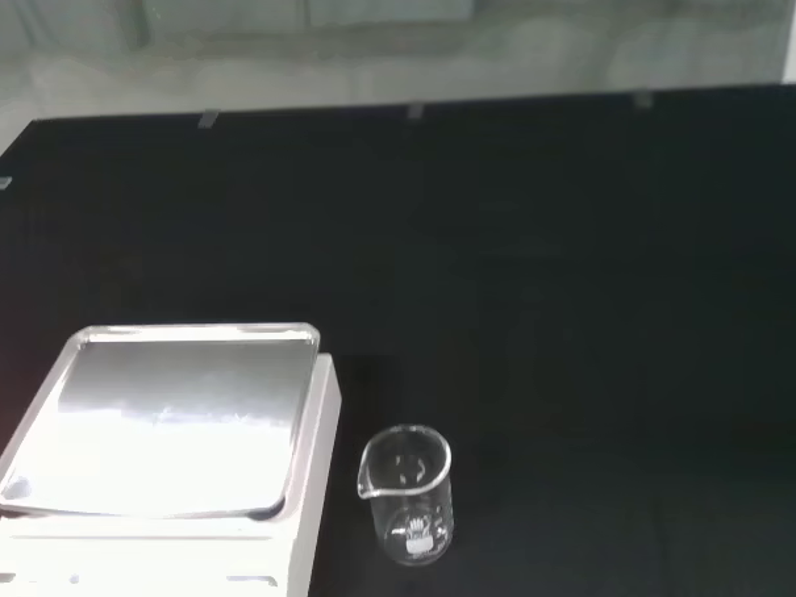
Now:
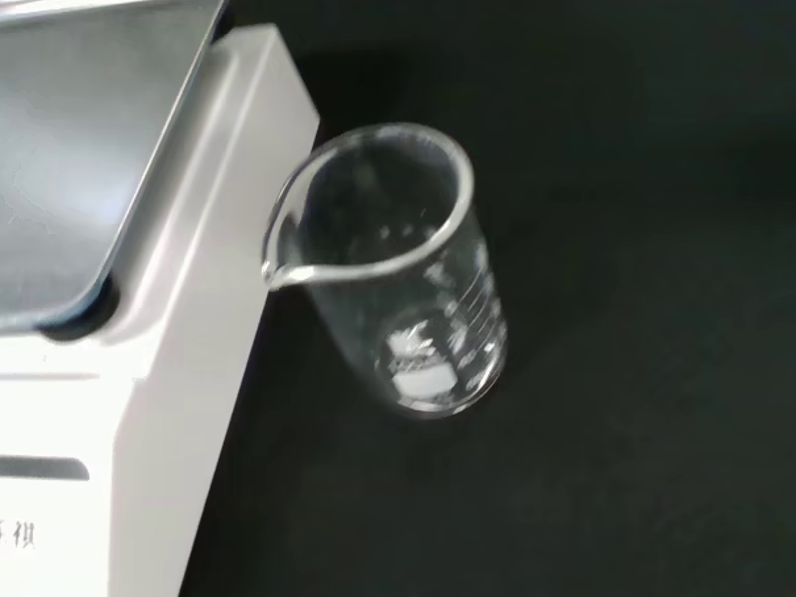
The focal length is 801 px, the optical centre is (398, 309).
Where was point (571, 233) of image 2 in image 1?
[481, 472]
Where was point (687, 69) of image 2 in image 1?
[534, 388]
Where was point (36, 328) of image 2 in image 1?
[246, 514]
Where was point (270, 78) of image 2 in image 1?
[329, 382]
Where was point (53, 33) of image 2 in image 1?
[216, 352]
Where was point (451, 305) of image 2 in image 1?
[437, 509]
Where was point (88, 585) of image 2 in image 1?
out of view
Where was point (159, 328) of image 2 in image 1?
[298, 514]
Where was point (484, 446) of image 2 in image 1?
[444, 580]
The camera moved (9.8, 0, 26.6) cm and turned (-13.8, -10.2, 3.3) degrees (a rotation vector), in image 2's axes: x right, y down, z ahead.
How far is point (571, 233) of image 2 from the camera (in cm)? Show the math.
Same point in image 1: (481, 472)
Lens distortion: small
Corrected for the turn = (481, 472) rotated by (13.8, 10.2, -3.3) degrees = (631, 269)
Shift in x = 631 - 571 = 60 px
Pixels from centre = 631 - 398 = 233 px
Depth = (focal length * move right - pixels from centre * move ahead) / shift = (801 * 9.8 - 233 * 26.6) / 60 = (7849.8 - 6197.8) / 60 = 1652 / 60 = 27.5 cm
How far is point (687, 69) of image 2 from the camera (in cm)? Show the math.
Same point in image 1: (534, 388)
Lens distortion: small
Corrected for the turn = (534, 388) rotated by (13.8, 10.2, -3.3) degrees = (688, 180)
Shift in y = 180 - 69 = 111 px
Pixels from centre = 180 - 309 = -129 px
Depth = (focal length * move down - pixels from centre * move ahead) / shift = (801 * 0 - (-129) * 26.6) / 111 = (0 - (-3431.4)) / 111 = 3431.4 / 111 = 30.9 cm
